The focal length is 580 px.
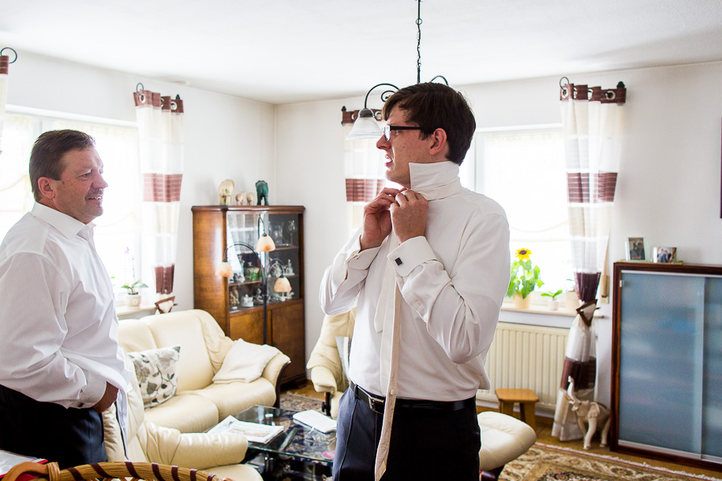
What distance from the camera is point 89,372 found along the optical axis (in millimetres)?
1550

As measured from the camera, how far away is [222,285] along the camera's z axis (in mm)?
4622

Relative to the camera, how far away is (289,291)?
5.37m

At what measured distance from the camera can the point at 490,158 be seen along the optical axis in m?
4.87

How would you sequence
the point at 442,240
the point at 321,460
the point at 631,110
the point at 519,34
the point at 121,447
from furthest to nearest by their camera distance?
the point at 631,110 > the point at 519,34 > the point at 321,460 > the point at 121,447 > the point at 442,240

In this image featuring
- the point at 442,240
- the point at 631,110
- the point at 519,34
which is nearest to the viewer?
the point at 442,240

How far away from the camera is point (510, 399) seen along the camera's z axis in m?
4.26

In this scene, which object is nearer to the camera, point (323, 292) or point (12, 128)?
point (323, 292)

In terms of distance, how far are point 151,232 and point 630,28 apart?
341cm

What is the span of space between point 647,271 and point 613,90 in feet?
4.27

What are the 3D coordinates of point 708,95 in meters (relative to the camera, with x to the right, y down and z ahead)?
(2.35, -0.99, 4.02)

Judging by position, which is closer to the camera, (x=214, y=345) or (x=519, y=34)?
(x=519, y=34)

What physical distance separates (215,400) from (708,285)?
3271 mm

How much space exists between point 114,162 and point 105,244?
2.08ft

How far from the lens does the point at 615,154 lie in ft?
13.7

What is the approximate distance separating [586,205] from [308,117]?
2676 mm

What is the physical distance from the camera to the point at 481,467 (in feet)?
9.69

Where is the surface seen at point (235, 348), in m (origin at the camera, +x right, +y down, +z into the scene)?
(-0.94, 0.81, 4.30)

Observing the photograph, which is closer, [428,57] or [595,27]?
[595,27]

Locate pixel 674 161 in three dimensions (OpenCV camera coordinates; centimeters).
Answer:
(218, -56, 413)

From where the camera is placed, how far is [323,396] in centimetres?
515

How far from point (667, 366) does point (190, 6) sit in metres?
3.66

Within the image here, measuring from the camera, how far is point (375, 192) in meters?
5.07
